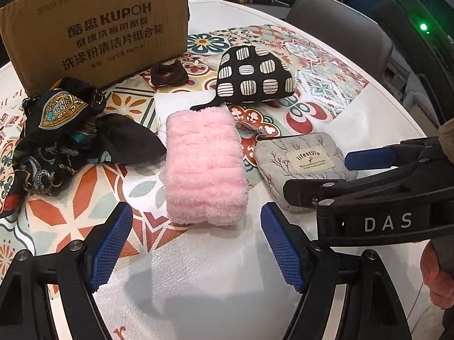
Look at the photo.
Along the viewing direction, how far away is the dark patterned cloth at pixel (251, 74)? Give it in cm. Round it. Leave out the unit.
20
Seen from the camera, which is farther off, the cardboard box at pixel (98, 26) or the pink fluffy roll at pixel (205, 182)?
cardboard box
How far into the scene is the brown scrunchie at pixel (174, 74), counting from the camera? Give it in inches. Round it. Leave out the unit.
9
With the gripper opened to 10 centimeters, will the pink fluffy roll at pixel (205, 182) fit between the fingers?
Yes.
